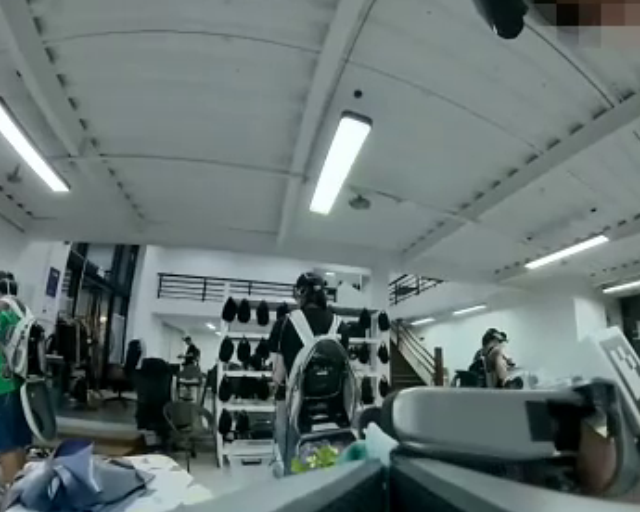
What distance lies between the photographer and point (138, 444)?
2.485 metres

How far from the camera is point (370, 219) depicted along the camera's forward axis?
3.494 metres

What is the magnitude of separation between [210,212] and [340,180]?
190.6cm

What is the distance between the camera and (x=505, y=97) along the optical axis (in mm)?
1646

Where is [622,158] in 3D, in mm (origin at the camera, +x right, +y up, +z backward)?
(2590, 1095, -1650)

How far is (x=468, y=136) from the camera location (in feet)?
6.759

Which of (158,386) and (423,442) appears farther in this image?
(158,386)

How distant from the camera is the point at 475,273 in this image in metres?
4.405

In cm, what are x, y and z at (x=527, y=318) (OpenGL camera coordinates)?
(381.2, -100.3, -416.5)

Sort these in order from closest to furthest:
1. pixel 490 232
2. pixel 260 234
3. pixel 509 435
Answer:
pixel 509 435, pixel 490 232, pixel 260 234

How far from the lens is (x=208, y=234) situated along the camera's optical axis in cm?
382.6

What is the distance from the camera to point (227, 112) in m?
2.108

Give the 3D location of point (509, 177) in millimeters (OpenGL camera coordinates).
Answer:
(1775, 861, -2365)

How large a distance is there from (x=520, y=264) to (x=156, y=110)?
526.2 cm

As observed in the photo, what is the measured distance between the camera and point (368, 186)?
286.6 cm

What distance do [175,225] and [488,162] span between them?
374.1cm

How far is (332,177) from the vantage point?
2.247m

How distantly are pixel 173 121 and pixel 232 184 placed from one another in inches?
35.81

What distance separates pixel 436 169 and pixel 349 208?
1110mm

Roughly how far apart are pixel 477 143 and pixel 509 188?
0.661 metres

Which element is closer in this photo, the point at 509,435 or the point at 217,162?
the point at 509,435

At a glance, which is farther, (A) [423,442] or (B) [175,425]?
(B) [175,425]

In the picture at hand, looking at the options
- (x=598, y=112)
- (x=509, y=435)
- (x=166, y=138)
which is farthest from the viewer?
(x=166, y=138)
